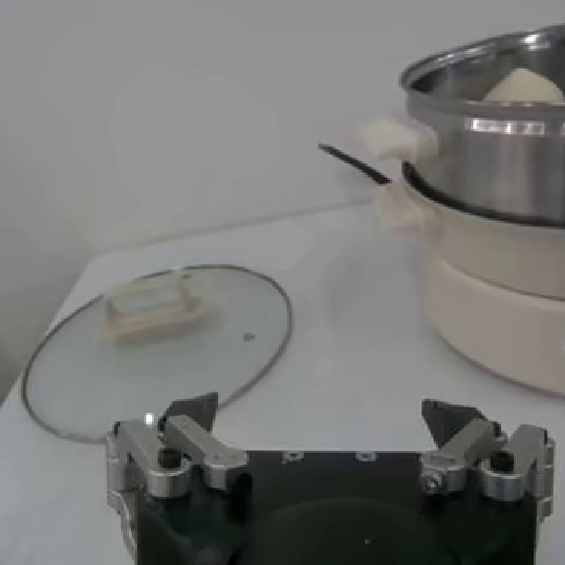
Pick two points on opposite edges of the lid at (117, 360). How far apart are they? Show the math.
Actual size ≈ 27.3 cm
Edges: (22, 387), (290, 311)
Size in the image = sqrt((290 - 22)^2 + (387 - 311)^2) = 279 px
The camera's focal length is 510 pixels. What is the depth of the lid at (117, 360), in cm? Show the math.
Depth = focal length * actual size / size in the image = 510 * 27.3 / 279 = 49.9 cm
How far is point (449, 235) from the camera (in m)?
0.37
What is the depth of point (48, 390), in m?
0.48
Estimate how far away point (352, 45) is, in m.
0.62
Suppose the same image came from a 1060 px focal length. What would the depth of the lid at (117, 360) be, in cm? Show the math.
Depth = focal length * actual size / size in the image = 1060 * 27.3 / 279 = 103.7 cm
